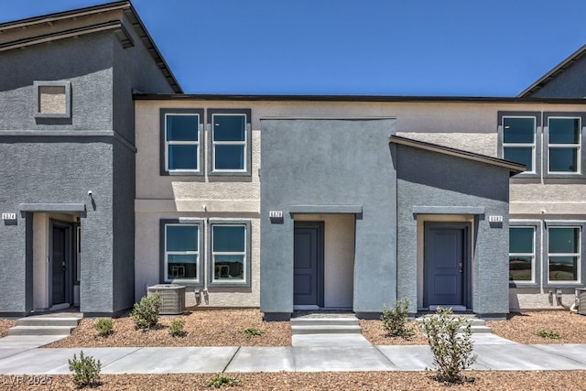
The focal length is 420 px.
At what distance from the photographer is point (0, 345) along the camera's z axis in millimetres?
9266

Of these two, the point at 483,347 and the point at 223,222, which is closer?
the point at 483,347

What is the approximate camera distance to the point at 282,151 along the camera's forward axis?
11.0 meters

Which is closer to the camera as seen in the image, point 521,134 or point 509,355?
point 509,355

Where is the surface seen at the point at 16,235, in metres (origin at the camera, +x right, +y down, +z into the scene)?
(-7.13, 1.04, 10.94)

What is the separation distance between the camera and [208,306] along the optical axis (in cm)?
1237

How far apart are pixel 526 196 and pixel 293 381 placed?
9.74m

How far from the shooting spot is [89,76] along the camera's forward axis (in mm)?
11242

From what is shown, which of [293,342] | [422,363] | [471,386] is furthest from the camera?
[293,342]

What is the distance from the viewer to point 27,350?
8.87 metres

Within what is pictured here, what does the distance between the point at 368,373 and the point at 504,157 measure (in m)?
8.77

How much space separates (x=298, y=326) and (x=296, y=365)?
2645 mm

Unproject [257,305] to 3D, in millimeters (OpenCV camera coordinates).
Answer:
(-1028, 3204, 12391)

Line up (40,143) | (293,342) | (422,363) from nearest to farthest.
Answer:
(422,363) → (293,342) → (40,143)

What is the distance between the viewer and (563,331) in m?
10.2

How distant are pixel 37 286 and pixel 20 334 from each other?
1.50 metres

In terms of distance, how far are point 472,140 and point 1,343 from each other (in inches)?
527

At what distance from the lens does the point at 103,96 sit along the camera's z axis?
11203 mm

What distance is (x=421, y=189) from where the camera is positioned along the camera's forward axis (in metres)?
11.1

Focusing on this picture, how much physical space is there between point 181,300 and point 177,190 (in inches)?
128

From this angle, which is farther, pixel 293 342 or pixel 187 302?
pixel 187 302

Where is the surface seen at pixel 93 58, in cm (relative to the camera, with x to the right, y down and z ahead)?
(-529, -365, 1129)

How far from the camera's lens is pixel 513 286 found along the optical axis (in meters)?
12.5
